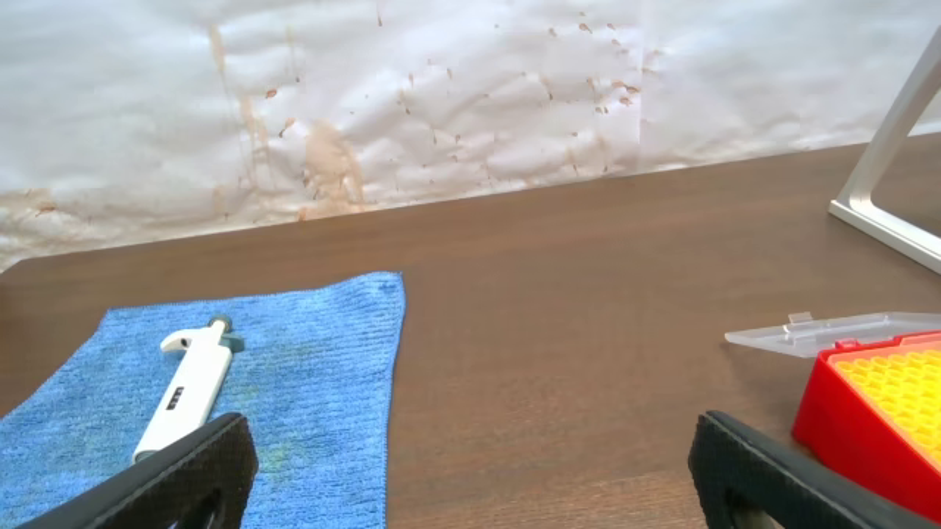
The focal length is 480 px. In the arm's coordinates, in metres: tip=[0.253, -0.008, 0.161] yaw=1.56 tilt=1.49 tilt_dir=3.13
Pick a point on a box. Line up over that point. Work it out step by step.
Box: pixel (882, 412)
Going straight down, the gripper lands: below the image
Offset right in the image ≈ 0.174 m
Offset up in the image ≈ 0.094 m
Image right, in the arm's axes = (cos(yaw), sin(yaw)) = (cos(1.56), sin(1.56)) = (0.011, 1.000)
Image up, in the arm's axes = (-sin(yaw), cos(yaw)) = (-1.000, 0.011)
Move = offset right × image right + offset up × image up = 0.174 × (0.011, 1.000) + 0.094 × (-1.000, 0.011) = (-0.092, 0.175) m
New position = tip + move = (0.253, -0.008) + (-0.092, 0.175) = (0.161, 0.167) m
Length of the move = √((-0.092)² + 0.175²) = 0.198 m
Lined up before the move (within 0.02 m)? 0.198 ≥ 0.02, so no
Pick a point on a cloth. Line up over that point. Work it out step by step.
Cloth: pixel (318, 366)
Going straight down, the gripper lands: below the image
Offset right in the image ≈ -0.139 m
Offset up in the image ≈ 0.202 m
Image right, in the arm's axes = (cos(yaw), sin(yaw)) = (cos(1.56), sin(1.56)) = (0.011, 1.000)
Image up, in the arm's axes = (-sin(yaw), cos(yaw)) = (-1.000, 0.011)
Move = offset right × image right + offset up × image up = -0.139 × (0.011, 1.000) + 0.202 × (-1.000, 0.011) = (-0.204, -0.137) m
New position = tip + move = (0.253, -0.008) + (-0.204, -0.137) = (0.049, -0.145) m
Length of the move = √((-0.204)² + (-0.137)²) = 0.246 m
Lined up before the move (within 0.02 m)? 0.246 ≥ 0.02, so no
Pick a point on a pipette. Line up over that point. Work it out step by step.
Pipette: pixel (187, 390)
Going straight down, the gripper lands: below the image
Offset right in the image ≈ -0.219 m
Offset up in the image ≈ 0.164 m
Image right, in the arm's axes = (cos(yaw), sin(yaw)) = (cos(1.56), sin(1.56)) = (0.011, 1.000)
Image up, in the arm's axes = (-sin(yaw), cos(yaw)) = (-1.000, 0.011)
Move = offset right × image right + offset up × image up = -0.219 × (0.011, 1.000) + 0.164 × (-1.000, 0.011) = (-0.166, -0.217) m
New position = tip + move = (0.253, -0.008) + (-0.166, -0.217) = (0.087, -0.225) m
Length of the move = √((-0.166)² + (-0.217)²) = 0.273 m
Lined up before the move (within 0.02 m)? 0.273 ≥ 0.02, so no
